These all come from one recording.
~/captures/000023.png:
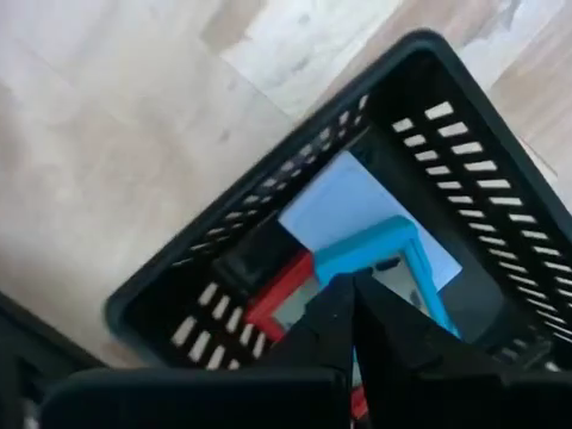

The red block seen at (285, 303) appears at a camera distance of 0.14 m.
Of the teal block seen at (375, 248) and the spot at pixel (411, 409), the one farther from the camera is the teal block seen at (375, 248).
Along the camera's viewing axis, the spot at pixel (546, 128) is 0.14 m out.
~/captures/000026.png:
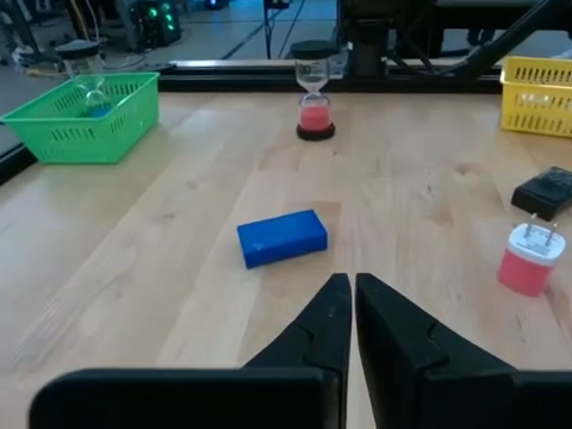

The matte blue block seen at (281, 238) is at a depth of 0.28 m.
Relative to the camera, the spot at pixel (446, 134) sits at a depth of 0.43 m.
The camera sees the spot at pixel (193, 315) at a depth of 0.25 m.
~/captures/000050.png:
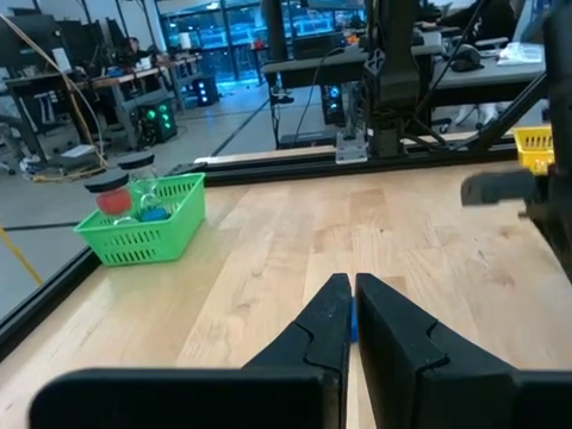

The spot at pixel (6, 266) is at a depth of 2.32 m.
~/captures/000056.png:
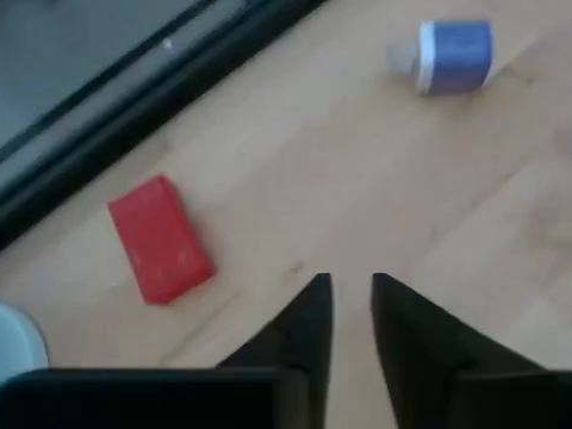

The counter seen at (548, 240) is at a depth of 0.17 m.
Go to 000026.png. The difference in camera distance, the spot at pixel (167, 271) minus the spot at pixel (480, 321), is 0.06 m.
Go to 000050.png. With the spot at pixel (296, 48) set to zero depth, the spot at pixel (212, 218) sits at -0.56 m.
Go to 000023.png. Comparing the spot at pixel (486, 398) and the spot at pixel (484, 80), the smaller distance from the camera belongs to the spot at pixel (486, 398).
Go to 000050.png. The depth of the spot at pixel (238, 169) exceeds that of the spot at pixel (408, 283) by 0.35 m.
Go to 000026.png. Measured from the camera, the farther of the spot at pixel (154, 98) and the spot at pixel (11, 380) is the spot at pixel (154, 98).
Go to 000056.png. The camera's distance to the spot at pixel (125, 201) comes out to 0.21 m.
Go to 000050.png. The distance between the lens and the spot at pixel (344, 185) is 0.58 m.
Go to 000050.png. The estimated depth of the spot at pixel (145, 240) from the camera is 0.43 m.
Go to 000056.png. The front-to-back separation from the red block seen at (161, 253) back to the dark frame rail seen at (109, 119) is 0.04 m.
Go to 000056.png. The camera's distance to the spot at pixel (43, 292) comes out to 0.22 m.
